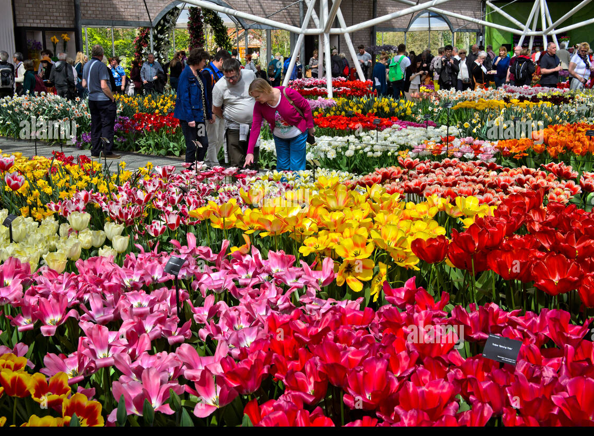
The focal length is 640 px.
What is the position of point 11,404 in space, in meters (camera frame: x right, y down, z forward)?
(-0.62, 0.41, 1.38)

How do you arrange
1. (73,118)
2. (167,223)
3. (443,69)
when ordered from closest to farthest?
(167,223) < (73,118) < (443,69)

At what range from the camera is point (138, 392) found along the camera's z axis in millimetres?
1247

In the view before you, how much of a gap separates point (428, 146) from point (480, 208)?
3.22 m

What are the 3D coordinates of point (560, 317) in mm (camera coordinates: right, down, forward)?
(561, 213, 1376)

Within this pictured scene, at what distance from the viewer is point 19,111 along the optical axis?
12.1 m

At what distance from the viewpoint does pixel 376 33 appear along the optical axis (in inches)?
1145

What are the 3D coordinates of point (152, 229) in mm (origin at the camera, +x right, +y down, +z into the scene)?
(-555, 43, 2447)

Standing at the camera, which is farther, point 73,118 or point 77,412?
point 73,118

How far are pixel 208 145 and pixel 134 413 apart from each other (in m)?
7.00

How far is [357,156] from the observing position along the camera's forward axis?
21.8 ft

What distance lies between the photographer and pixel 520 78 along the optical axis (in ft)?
48.7

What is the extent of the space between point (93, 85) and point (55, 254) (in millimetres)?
7390

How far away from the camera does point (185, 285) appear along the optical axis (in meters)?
1.99

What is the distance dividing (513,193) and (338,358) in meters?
1.79

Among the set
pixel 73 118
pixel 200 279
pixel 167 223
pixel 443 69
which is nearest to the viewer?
pixel 200 279

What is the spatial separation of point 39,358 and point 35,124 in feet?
32.5

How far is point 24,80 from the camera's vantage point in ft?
47.5

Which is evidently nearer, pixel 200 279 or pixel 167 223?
pixel 200 279

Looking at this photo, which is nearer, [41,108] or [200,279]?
[200,279]

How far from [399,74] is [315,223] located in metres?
15.2

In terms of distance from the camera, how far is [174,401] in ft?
4.41

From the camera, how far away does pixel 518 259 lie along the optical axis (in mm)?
1686
